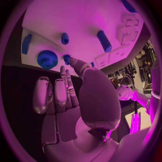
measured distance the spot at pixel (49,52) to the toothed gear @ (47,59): 1.6 cm.
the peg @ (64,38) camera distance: 5.8 cm.
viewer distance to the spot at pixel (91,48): 11.5 cm.
